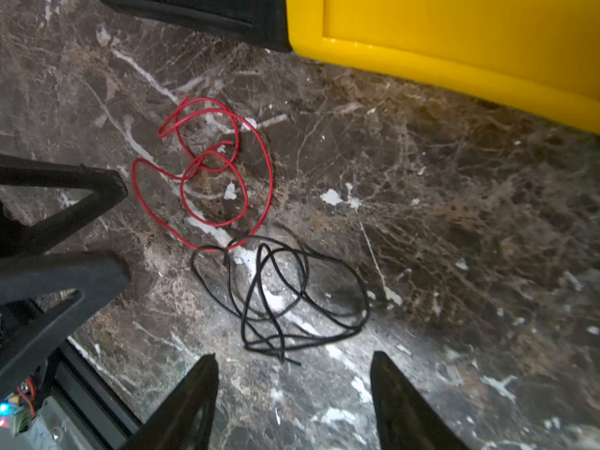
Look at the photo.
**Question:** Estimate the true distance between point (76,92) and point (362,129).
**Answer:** 223 mm

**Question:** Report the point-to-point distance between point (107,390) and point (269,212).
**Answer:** 207 mm

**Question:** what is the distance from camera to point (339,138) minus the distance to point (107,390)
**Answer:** -77 mm

